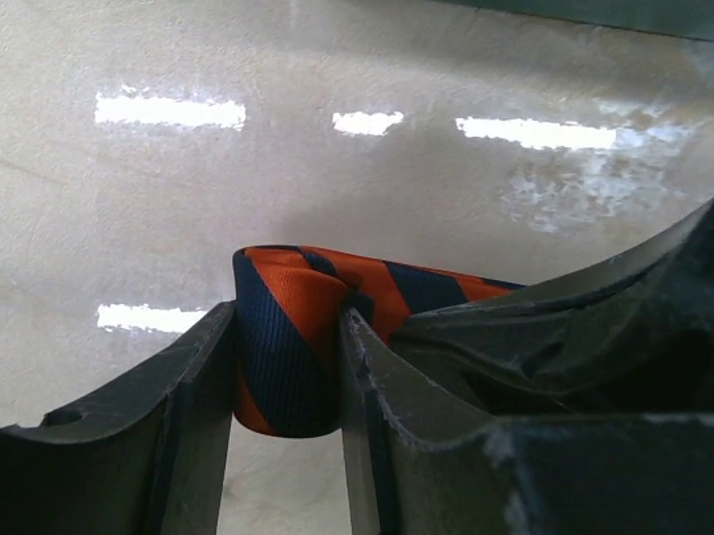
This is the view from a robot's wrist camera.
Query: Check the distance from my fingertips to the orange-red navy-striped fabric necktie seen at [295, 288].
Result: 1.0 inches
